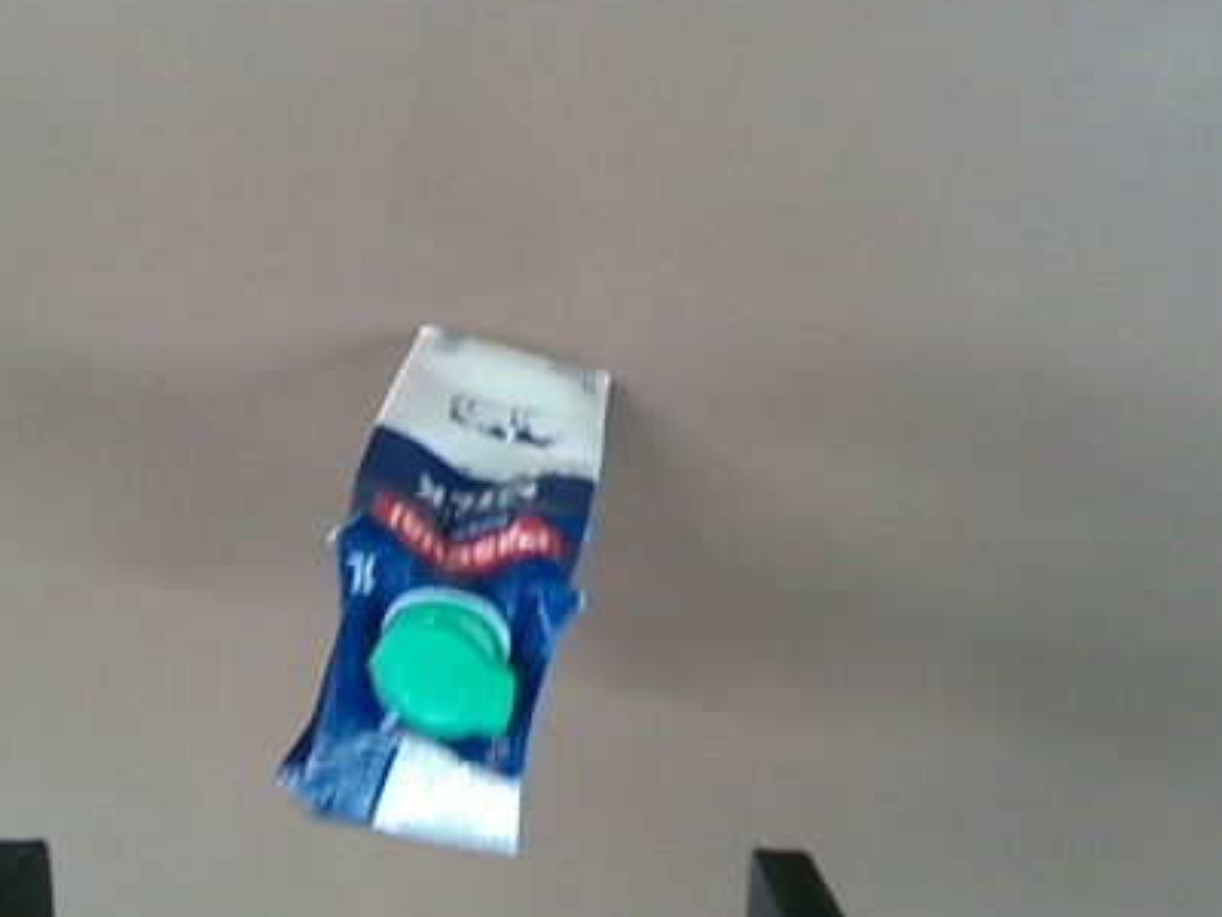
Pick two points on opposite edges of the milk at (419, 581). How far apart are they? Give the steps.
Physical size: about 5.6 cm
Opposite edges: (338, 561), (569, 619)
Apparent size = sqrt((569 - 338)^2 + (619 - 561)^2) = 238 px
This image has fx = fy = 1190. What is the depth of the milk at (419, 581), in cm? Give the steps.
Depth = focal length * physical size / apparent size = 1190 * 5.6 / 238 = 28.0 cm
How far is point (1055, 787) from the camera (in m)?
0.49
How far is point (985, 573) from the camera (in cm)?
46.0
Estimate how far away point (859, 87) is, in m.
0.40
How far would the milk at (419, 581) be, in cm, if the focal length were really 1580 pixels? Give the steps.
Depth = focal length * physical size / apparent size = 1580 * 5.6 / 238 = 37.2 cm
